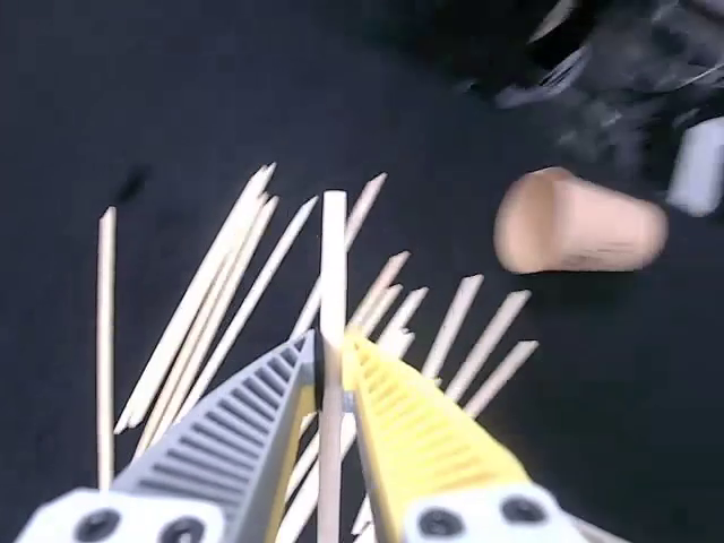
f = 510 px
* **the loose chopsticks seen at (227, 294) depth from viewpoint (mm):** 376
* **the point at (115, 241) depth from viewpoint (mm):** 382
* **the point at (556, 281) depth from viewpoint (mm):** 408
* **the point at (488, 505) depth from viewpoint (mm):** 76
